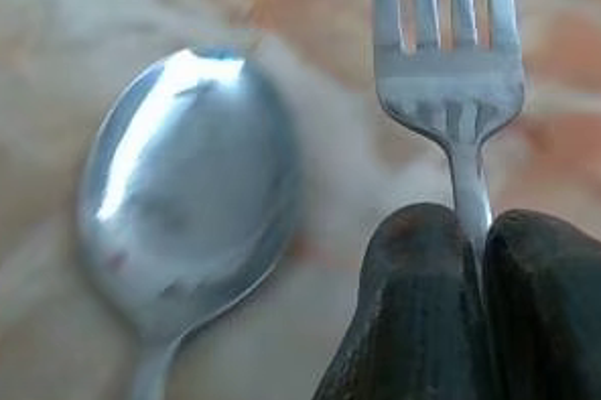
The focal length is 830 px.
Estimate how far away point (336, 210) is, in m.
0.16
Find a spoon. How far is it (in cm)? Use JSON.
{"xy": [191, 181], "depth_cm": 13.9}
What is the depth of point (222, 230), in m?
0.14
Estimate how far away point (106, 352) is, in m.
0.13
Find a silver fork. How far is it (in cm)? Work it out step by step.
Location: (453, 94)
Endpoints: (374, 63), (519, 50)
Apparent span = sqrt((519 - 374)^2 + (63 - 50)^2) = 146 px
Real span ≈ 2.5 cm
Depth = focal length * real span / apparent span = 830 * 2.5 / 146 = 14.2 cm
